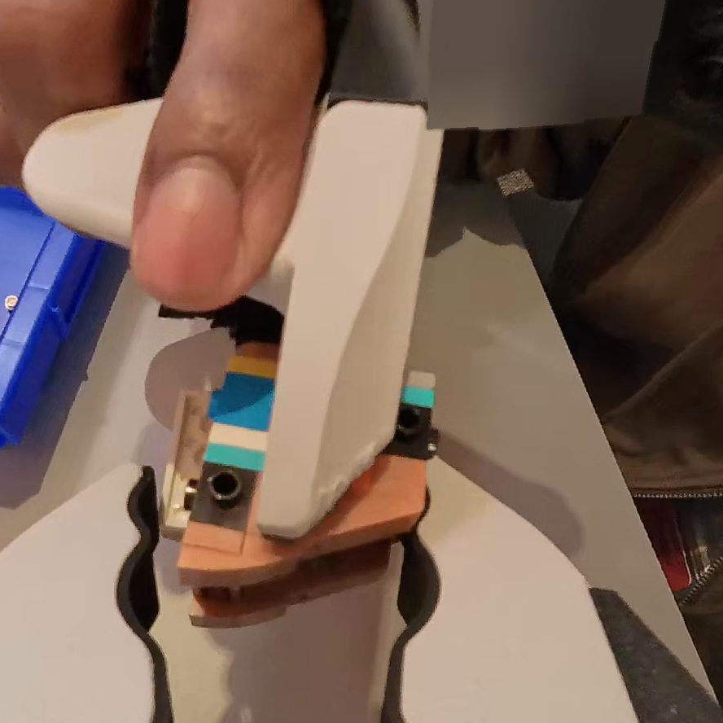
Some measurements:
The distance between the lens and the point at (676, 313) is 35.9cm.
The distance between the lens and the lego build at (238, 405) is 9.8cm.
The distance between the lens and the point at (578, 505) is 34.1cm.
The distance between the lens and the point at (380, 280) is 8.7cm.
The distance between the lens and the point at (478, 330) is 39.5cm.
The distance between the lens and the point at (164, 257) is 8.5cm.
